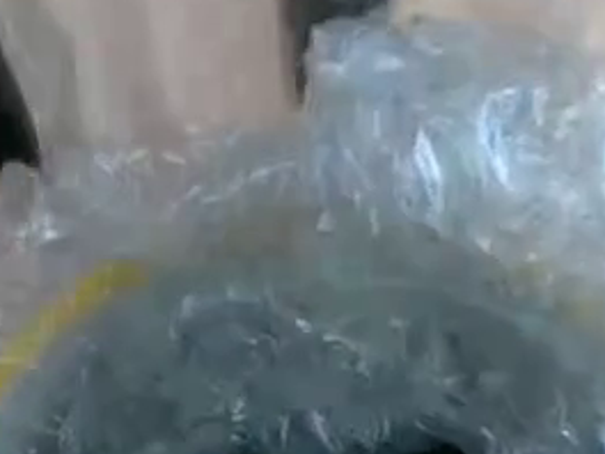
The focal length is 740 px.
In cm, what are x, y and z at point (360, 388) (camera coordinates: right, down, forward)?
(0.6, 1.8, 8.3)

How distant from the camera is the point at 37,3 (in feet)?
0.519

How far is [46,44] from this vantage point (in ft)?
0.513

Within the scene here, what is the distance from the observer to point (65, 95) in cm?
15.4

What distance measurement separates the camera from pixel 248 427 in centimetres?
8.3

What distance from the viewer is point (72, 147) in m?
0.151

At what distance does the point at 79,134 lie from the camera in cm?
15.2

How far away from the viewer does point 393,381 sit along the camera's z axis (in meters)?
0.083

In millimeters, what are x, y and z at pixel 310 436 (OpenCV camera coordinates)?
(1, 23, 80)

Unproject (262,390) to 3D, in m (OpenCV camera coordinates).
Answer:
(-0.005, 0.019, 0.083)

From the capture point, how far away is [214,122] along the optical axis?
156mm

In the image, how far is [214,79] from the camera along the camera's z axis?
0.159 metres
